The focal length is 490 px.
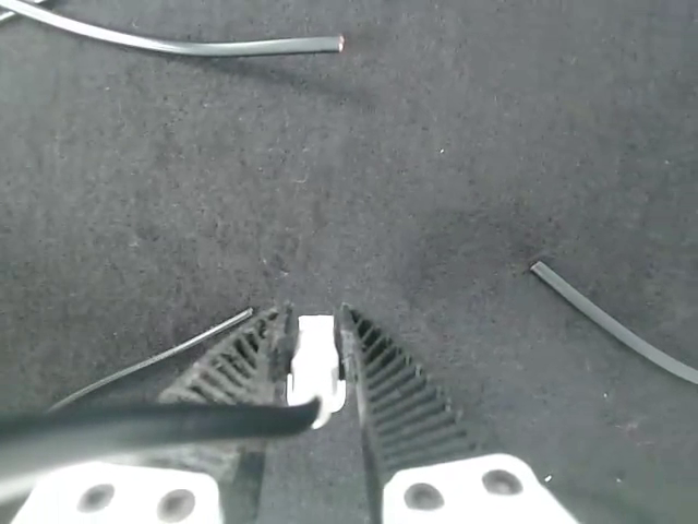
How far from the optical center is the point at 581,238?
0.580ft

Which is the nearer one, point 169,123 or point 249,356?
point 249,356

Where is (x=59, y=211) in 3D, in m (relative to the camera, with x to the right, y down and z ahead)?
(-0.106, -0.016, 0.185)

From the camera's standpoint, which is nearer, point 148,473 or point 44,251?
point 148,473

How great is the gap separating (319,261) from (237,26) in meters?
0.087

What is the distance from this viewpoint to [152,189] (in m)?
0.183

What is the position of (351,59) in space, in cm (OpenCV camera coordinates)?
(0.3, -6.8, 17.4)

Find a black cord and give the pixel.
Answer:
(143, 429)

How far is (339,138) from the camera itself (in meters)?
0.177

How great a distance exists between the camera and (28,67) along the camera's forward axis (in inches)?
7.06

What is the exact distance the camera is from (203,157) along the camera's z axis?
0.180 m

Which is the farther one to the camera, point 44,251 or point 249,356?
point 44,251

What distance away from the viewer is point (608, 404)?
0.184 m

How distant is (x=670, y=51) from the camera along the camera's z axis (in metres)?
0.168

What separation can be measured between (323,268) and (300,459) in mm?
76

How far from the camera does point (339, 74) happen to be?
0.175 metres

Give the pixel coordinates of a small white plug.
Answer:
[317, 366]

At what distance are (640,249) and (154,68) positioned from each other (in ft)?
0.604

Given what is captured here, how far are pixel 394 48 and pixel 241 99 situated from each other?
0.057m
